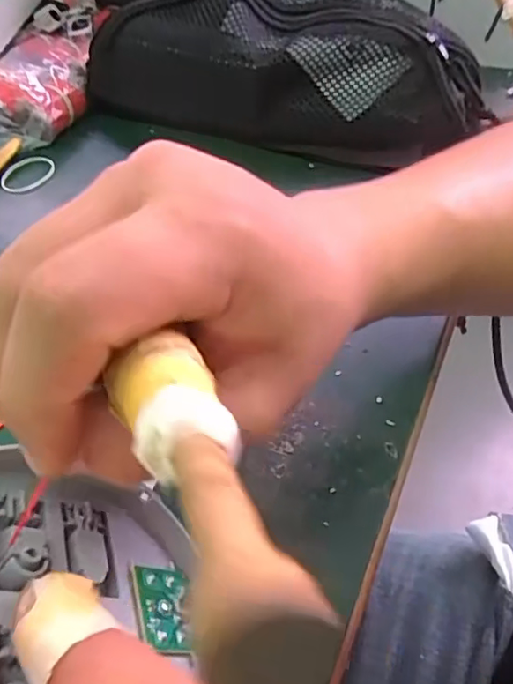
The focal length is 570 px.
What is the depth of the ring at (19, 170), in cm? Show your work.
Endpoints: (1, 188), (53, 161)
Real span: about 4.4 cm
Span in pixels = sqrt((53 - 1)^2 + (188 - 161)^2) = 59 px
Depth = focal length * real span / span in pixels = 570 * 4.4 / 59 = 42.5 cm
